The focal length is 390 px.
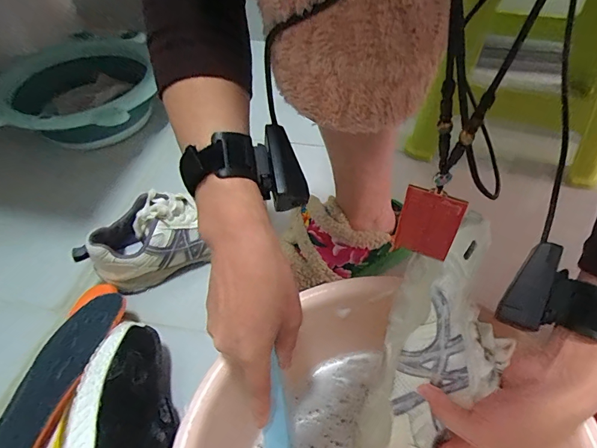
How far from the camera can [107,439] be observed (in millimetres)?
355

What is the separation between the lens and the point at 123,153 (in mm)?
820

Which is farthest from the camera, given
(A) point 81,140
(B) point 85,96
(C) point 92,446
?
(B) point 85,96

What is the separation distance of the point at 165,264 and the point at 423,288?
372 mm

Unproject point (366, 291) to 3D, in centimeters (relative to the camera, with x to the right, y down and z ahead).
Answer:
(7.2, 7.1, 39.2)

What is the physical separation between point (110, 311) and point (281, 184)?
0.983 ft

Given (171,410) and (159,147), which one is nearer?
(171,410)

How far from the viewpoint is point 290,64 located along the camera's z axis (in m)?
0.299

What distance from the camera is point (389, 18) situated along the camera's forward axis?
26.0 centimetres

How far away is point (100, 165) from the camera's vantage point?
2.659ft

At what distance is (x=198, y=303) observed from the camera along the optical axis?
0.563 metres

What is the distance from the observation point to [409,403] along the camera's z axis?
30.2 centimetres

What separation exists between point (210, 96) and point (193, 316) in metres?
0.343

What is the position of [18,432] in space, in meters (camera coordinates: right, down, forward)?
(-0.288, 0.216, 0.406)

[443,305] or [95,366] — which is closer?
[443,305]

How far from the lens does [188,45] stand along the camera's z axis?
0.332 metres

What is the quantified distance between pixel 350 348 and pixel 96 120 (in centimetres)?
57.6

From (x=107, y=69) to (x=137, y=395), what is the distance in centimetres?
74.5

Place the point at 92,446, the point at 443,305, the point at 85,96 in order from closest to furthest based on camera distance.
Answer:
the point at 443,305
the point at 92,446
the point at 85,96

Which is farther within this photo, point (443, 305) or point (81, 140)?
point (81, 140)

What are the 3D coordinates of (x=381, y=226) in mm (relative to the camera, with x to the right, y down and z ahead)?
(111, 4, 503)

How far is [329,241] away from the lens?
450 mm

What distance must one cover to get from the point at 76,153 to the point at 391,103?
0.656 metres
